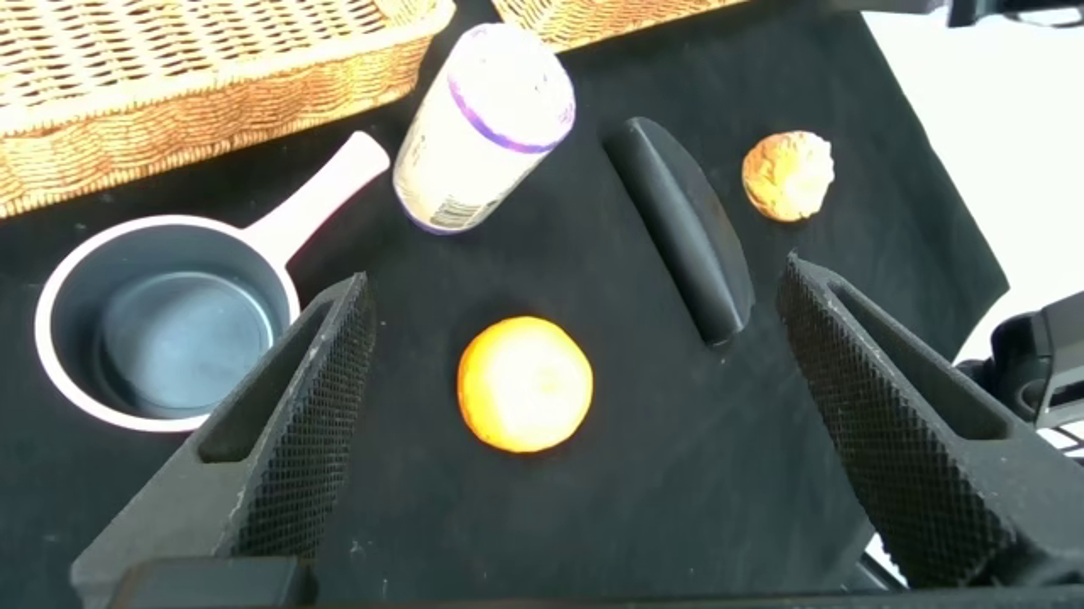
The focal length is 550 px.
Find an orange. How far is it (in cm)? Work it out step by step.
Pixel: (525, 366)
Opposite edges: (458, 384), (591, 384)
Apparent size = 591 - 458 = 133 px
True size ≈ 7.2 cm
Depth = focal length · true size / apparent size = 550 · 7.2 / 133 = 29.8 cm
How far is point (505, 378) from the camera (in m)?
0.28
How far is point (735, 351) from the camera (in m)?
0.42
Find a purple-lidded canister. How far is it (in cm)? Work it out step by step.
Pixel: (495, 117)
Opposite edges: (432, 86), (524, 175)
Apparent size = √((524 - 432)² + (175 - 86)²) = 128 px
True size ≈ 6.0 cm
Depth = focal length · true size / apparent size = 550 · 6.0 / 128 = 25.8 cm
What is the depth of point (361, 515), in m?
0.27
